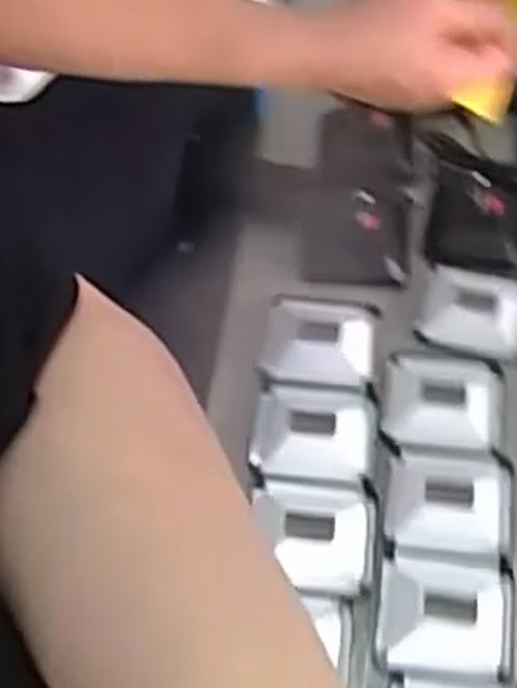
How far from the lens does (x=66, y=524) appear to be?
256 mm

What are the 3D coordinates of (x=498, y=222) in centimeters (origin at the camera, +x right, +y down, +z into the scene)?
(17.9, -9.0, 77.4)

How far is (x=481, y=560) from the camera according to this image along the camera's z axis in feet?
2.189

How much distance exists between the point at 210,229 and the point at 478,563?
0.333 metres

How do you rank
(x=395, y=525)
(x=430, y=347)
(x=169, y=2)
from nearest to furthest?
(x=169, y=2) → (x=395, y=525) → (x=430, y=347)

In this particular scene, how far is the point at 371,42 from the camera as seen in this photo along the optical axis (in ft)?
1.792

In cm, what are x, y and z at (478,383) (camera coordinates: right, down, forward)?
(14.9, 2.6, 71.9)

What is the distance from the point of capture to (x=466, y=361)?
0.736 meters

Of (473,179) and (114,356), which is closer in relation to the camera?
(114,356)

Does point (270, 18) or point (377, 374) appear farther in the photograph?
point (377, 374)

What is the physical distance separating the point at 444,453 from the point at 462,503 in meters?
0.038

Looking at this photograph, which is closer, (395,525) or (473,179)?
(395,525)

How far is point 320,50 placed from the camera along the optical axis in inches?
21.08

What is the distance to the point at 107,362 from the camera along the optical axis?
12.64 inches

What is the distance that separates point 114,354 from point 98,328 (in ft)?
0.050

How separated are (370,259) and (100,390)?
0.476 meters

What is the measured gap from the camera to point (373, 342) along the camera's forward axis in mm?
748

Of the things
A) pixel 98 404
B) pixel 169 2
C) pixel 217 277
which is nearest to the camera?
pixel 98 404

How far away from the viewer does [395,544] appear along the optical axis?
2.183 ft

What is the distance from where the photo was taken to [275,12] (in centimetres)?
53.9

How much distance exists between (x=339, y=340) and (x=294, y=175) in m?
0.154

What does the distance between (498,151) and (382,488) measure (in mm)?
323

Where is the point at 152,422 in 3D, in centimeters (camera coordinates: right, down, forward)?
(-2.9, 2.1, 29.6)
